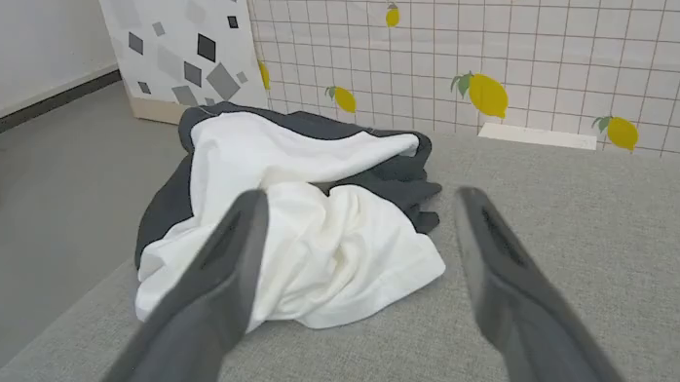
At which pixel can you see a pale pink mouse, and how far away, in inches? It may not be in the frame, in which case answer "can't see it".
can't see it
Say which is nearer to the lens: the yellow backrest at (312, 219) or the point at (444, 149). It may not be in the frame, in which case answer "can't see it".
can't see it
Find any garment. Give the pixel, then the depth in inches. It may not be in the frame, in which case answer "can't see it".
(328, 245), 11.6 inches
